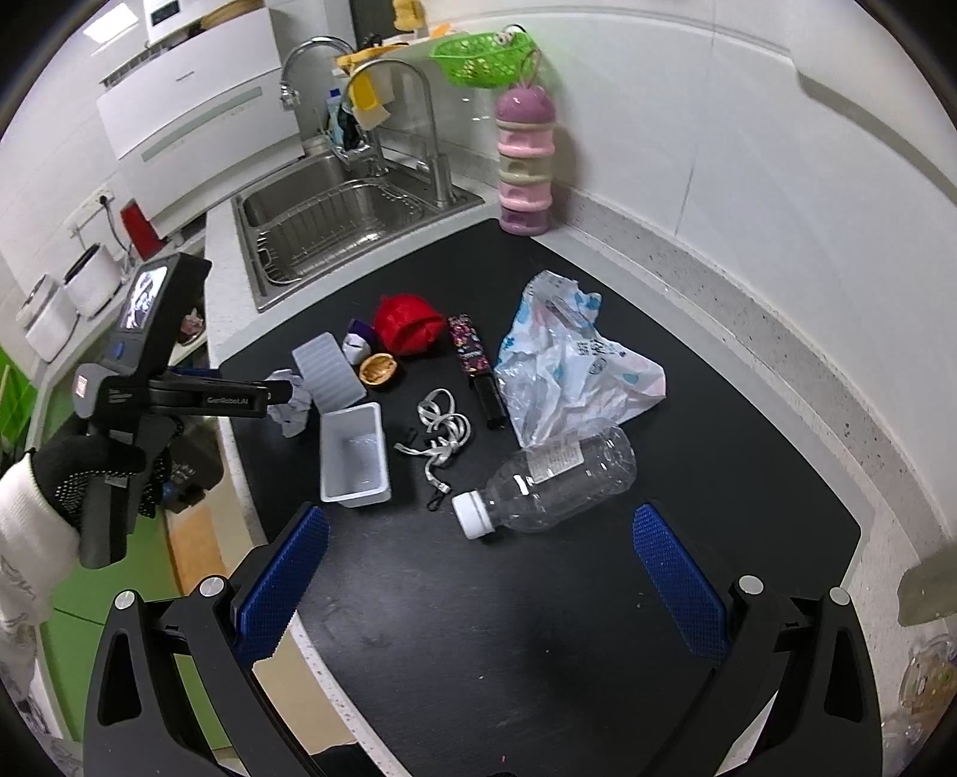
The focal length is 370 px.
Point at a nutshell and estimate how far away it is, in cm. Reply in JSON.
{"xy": [377, 371], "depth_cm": 34.8}
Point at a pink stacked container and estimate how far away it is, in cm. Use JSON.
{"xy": [524, 162], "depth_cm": 38.7}
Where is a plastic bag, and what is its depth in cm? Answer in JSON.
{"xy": [563, 371], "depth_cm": 27.9}
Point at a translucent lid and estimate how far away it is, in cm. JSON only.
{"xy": [329, 374], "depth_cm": 35.4}
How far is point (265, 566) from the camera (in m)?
0.074
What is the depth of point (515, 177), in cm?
40.7
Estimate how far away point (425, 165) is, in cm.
52.4
